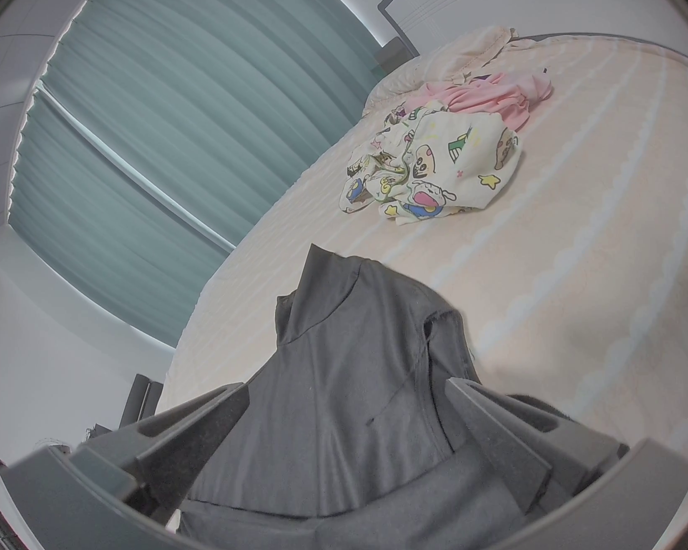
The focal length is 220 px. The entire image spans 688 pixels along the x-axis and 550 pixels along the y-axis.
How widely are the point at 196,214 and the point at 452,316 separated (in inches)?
69.72

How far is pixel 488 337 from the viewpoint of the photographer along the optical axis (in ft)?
0.475

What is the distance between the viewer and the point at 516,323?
13.5cm

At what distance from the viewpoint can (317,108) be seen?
1.216 m

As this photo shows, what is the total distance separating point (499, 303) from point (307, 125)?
1.555 m

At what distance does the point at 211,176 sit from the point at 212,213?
0.909ft

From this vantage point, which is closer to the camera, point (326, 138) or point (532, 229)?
point (532, 229)

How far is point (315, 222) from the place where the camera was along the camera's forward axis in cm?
52.6

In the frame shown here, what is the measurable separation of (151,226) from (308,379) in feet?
6.189

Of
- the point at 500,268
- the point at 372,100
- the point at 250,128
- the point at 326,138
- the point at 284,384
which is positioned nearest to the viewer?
the point at 500,268

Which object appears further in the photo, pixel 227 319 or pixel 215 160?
pixel 215 160

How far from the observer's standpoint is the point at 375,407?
170mm

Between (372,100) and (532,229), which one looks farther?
(372,100)

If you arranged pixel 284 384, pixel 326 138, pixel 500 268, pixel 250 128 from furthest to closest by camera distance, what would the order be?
1. pixel 326 138
2. pixel 250 128
3. pixel 284 384
4. pixel 500 268

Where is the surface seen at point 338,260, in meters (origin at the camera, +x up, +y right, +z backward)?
(0.022, -0.008, -0.325)

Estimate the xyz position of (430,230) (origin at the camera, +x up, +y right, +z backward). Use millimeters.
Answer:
(54, 105, -251)

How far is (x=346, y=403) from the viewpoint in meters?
0.188

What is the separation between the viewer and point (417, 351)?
0.177m

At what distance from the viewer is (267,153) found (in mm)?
1299

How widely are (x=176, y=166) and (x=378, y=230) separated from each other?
5.342 ft

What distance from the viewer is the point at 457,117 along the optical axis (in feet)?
0.694

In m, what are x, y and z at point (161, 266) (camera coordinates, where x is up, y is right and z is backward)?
(0.080, -1.564, -1.503)

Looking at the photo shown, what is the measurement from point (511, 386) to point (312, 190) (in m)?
0.783
